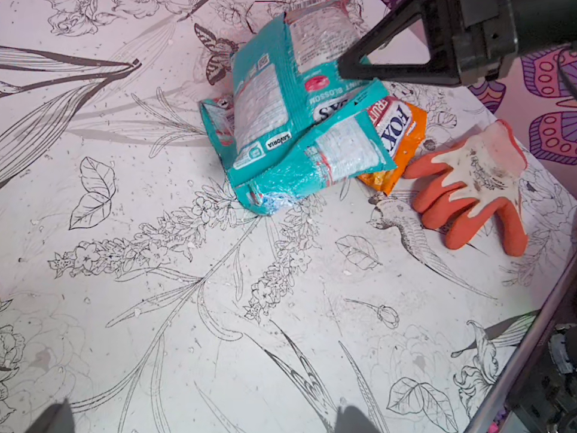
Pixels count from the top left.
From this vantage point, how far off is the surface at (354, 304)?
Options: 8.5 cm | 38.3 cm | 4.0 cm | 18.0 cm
38.3 cm
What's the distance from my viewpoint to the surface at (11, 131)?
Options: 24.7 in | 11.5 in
11.5 in
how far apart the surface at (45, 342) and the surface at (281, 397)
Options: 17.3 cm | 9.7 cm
17.3 cm
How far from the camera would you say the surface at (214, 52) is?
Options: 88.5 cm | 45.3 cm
45.3 cm
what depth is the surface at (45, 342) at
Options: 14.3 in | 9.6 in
9.6 in
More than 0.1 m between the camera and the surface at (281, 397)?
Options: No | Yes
Yes
